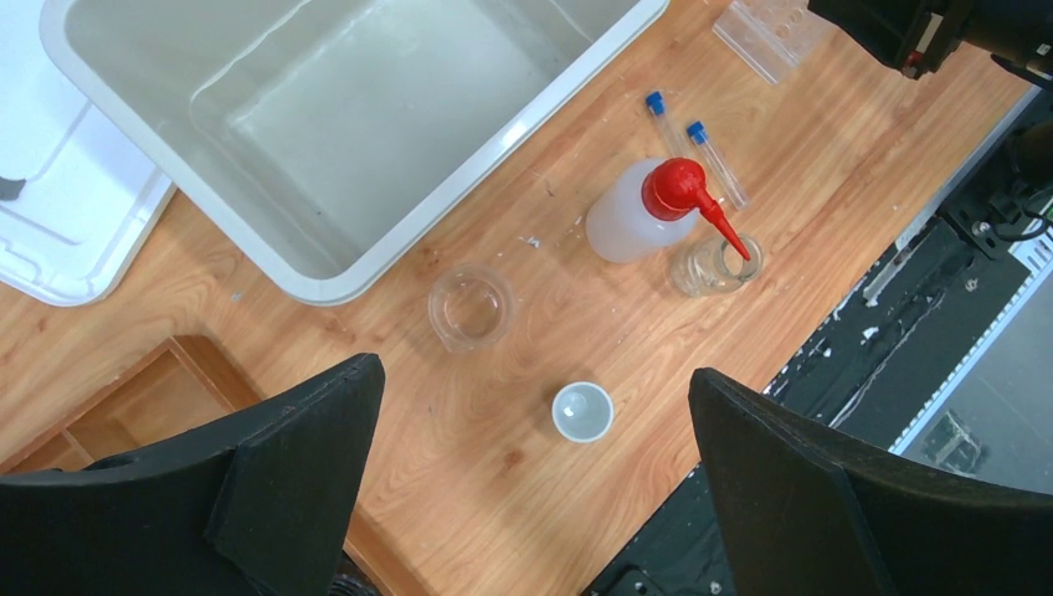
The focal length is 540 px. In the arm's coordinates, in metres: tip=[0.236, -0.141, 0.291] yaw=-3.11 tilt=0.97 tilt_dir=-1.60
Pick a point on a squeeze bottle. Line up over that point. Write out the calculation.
Squeeze bottle: pixel (641, 217)
Spot straight below the gripper: (501, 360)
Offset right in the image ≈ 0.081 m
Offset up in the image ≈ 0.091 m
Image right, in the arm's axes = (cos(yaw), sin(yaw)) = (cos(-3.11), sin(-3.11)) = (-1.000, -0.032)
Image up, in the arm's axes = (-sin(yaw), cos(yaw)) = (0.032, -1.000)
Move = offset right × image right + offset up × image up = 0.081 × (-1.000, -0.032) + 0.091 × (0.032, -1.000) = (-0.078, -0.094) m
New position = tip + move = (0.236, -0.141) + (-0.078, -0.094) = (0.158, -0.235) m
Length of the move = √((-0.078)² + (-0.094)²) = 0.122 m
Lined up before the move (within 0.02 m)? 0.122 ≥ 0.02, so no
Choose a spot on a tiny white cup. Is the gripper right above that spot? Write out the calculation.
Tiny white cup: pixel (582, 406)
Spot straight below the gripper: (501, 360)
Offset right in the image ≈ 0.062 m
Offset up in the image ≈ -0.033 m
Image right, in the arm's axes = (cos(yaw), sin(yaw)) = (cos(-3.11), sin(-3.11)) = (-1.000, -0.032)
Image up, in the arm's axes = (-sin(yaw), cos(yaw)) = (0.032, -1.000)
Move = offset right × image right + offset up × image up = 0.062 × (-1.000, -0.032) + (-0.033) × (0.032, -1.000) = (-0.063, 0.031) m
New position = tip + move = (0.236, -0.141) + (-0.063, 0.031) = (0.173, -0.110) m
Length of the move = √((-0.063)² + 0.031²) = 0.070 m
Lined up (within 0.02 m)? 0.070 ≥ 0.02, so no
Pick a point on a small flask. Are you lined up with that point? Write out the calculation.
Small flask: pixel (710, 270)
Spot straight below the gripper: (501, 360)
Offset right in the image ≈ 0.148 m
Offset up in the image ≈ 0.069 m
Image right, in the arm's axes = (cos(yaw), sin(yaw)) = (cos(-3.11), sin(-3.11)) = (-1.000, -0.032)
Image up, in the arm's axes = (-sin(yaw), cos(yaw)) = (0.032, -1.000)
Move = offset right × image right + offset up × image up = 0.148 × (-1.000, -0.032) + 0.069 × (0.032, -1.000) = (-0.146, -0.074) m
New position = tip + move = (0.236, -0.141) + (-0.146, -0.074) = (0.090, -0.215) m
Length of the move = √((-0.146)² + (-0.074)²) = 0.164 m
Lined up (within 0.02 m)? 0.164 ≥ 0.02, so no
